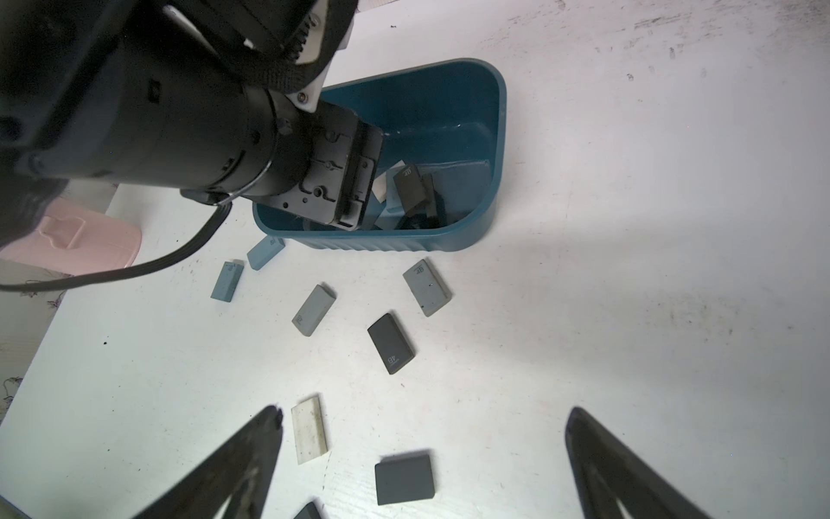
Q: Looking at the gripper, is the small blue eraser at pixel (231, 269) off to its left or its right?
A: left
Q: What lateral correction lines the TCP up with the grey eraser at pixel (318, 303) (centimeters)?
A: left: 10.4 cm
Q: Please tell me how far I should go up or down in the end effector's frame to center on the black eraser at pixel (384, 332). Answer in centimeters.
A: down: 8.6 cm
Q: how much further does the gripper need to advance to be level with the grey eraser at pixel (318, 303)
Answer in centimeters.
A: ~18.5 cm
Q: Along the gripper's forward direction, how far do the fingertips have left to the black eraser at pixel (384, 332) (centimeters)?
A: ~14.5 cm
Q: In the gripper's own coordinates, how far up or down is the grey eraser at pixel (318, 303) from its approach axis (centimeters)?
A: down: 8.5 cm
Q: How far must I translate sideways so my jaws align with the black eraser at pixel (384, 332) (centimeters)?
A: left: 3.1 cm
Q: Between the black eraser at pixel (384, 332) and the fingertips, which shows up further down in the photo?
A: the fingertips
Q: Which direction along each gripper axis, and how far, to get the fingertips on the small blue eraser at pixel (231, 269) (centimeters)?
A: left: 23.2 cm, down: 8.4 cm, forward: 25.0 cm
